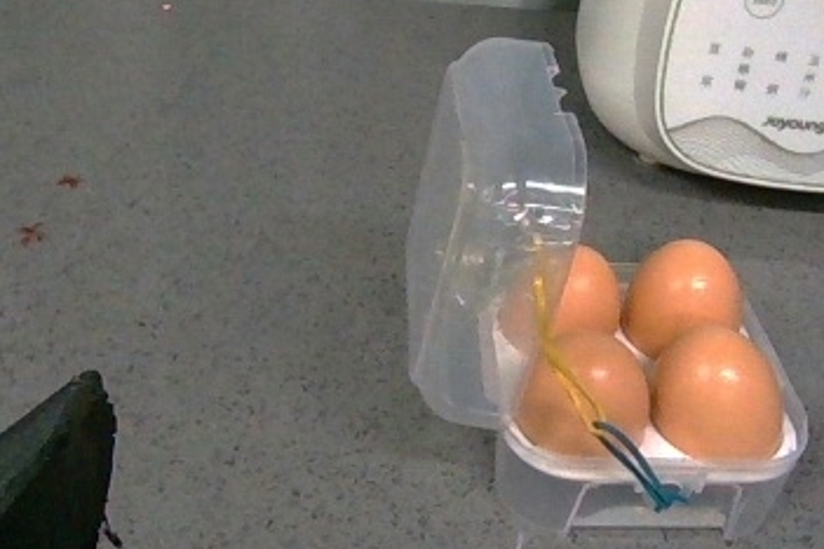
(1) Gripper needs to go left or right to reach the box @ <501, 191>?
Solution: right
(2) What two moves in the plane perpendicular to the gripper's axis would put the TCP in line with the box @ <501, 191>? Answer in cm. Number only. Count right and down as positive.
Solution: [1.5, 4.7]
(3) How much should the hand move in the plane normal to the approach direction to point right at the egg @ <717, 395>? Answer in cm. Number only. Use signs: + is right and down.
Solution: [8.4, 12.0]
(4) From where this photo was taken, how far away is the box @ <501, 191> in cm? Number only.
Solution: 24.2
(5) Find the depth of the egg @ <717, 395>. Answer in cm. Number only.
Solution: 28.3
